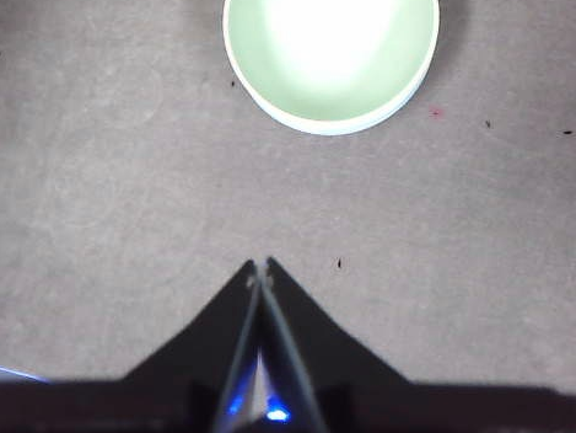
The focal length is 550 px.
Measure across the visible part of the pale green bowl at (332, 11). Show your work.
True size ≈ 13.6 cm
Edges: (222, 23), (437, 23)
Size in pixels = 437 - 222 = 215 px
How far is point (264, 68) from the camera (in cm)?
40.5
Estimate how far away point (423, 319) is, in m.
0.40
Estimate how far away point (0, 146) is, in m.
0.47
